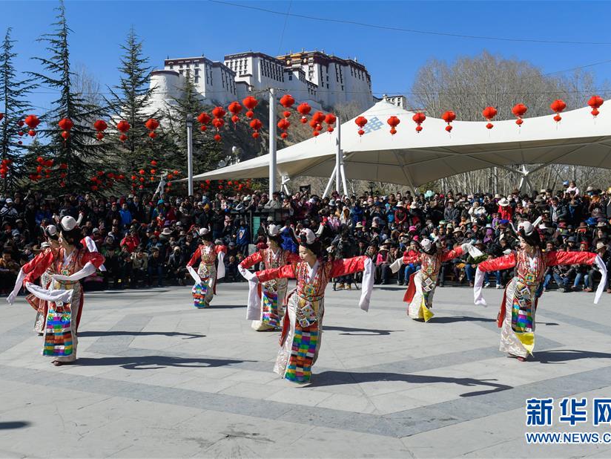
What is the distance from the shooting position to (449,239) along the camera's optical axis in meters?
14.2

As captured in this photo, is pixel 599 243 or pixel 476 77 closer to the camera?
pixel 599 243

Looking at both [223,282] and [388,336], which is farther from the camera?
[223,282]

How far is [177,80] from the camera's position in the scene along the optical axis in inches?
2407

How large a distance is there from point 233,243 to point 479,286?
9.37m

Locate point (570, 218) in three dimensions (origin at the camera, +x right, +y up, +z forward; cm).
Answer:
(704, 29, 1481)

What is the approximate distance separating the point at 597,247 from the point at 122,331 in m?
10.2

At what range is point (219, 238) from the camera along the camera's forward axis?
1540cm

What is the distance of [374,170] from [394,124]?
5.03 metres

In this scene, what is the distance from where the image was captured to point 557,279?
13.1 metres

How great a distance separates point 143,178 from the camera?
28.7 metres

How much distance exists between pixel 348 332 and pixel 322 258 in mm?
2796

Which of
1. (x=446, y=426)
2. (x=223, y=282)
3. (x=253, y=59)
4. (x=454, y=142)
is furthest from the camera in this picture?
(x=253, y=59)

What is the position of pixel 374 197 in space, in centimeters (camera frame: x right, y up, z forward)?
(218, 101, 1757)

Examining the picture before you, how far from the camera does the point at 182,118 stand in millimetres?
37550

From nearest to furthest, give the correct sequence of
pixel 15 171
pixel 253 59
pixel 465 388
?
pixel 465 388
pixel 15 171
pixel 253 59

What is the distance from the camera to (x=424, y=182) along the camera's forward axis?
24.0m

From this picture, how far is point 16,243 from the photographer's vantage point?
1305 cm

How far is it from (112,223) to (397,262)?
33.5 feet

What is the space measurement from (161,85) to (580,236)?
5284 centimetres

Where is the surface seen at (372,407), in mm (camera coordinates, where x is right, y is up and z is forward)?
(576, -1525, 4797)

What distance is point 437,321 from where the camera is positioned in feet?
29.9

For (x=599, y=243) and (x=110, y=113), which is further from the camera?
(x=110, y=113)
